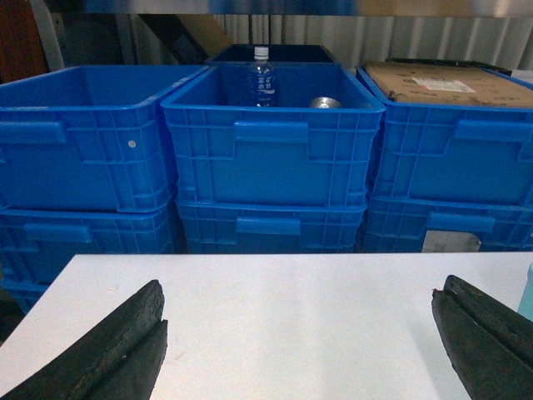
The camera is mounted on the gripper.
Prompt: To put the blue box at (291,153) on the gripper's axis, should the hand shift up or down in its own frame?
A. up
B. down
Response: B.

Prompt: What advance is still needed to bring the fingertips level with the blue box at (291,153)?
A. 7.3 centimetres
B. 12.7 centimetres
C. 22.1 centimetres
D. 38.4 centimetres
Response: D.

